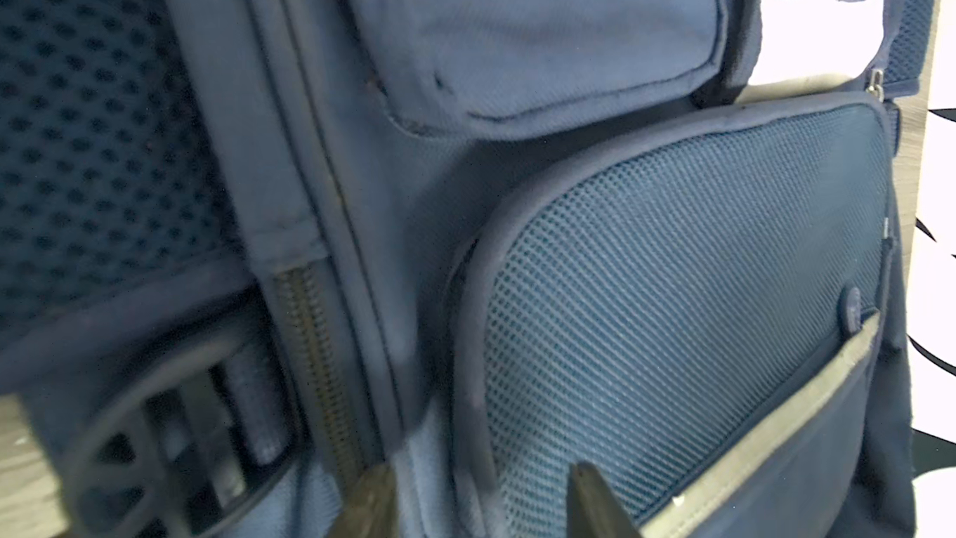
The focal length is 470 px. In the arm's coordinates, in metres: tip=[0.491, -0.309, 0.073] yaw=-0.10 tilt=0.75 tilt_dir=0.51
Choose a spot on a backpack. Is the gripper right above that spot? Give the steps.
Backpack: pixel (327, 163)
Going straight down, the gripper lands at: (464, 491)
Offset right in the image ≈ -0.026 m
Offset up in the image ≈ 0.062 m
Image right, in the arm's axes = (cos(yaw), sin(yaw)) = (cos(-0.10), sin(-0.10)) = (0.995, -0.100)
Image up, in the arm's axes = (-sin(yaw), cos(yaw)) = (0.100, 0.995)
Move = offset right · image right + offset up · image up = -0.026 · (0.995, -0.100) + 0.062 · (0.100, 0.995) = (-0.020, 0.064) m
Target = tip + move = (0.491, -0.309) + (-0.020, 0.064) = (0.471, -0.245) m
Distance to move = √((-0.020)² + 0.064²) = 0.067 m
Lined up (within 0.02 m)? 0.067 ≥ 0.02, so no
